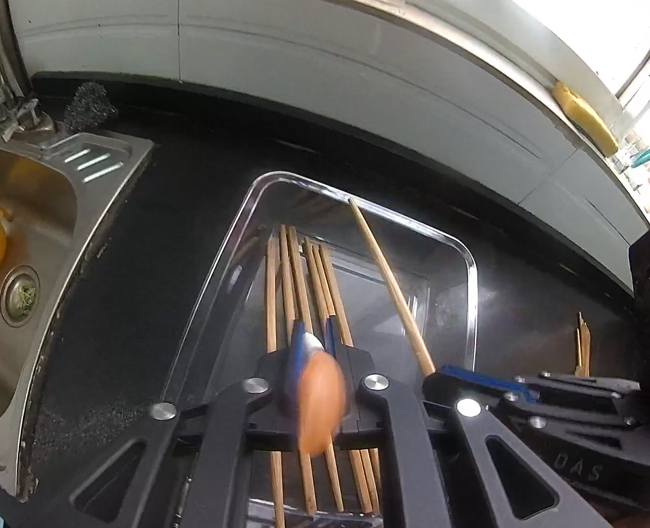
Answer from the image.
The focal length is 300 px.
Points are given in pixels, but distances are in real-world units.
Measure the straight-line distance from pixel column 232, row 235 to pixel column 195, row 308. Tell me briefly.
Approximately 0.057 meters.
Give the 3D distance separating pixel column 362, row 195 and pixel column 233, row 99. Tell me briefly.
They're about 0.174 meters apart.
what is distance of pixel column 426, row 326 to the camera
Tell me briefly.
Close to 0.261 meters.
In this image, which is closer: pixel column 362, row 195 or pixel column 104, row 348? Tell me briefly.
I'd say pixel column 104, row 348.
